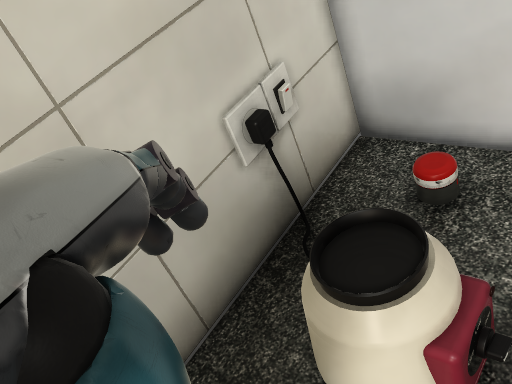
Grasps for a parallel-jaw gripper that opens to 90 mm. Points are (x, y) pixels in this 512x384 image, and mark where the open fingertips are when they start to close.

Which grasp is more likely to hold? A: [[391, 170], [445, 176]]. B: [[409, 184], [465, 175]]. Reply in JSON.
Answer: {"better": "B", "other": "finger_hits_object"}

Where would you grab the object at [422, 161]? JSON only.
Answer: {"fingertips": [[407, 182], [466, 174]]}

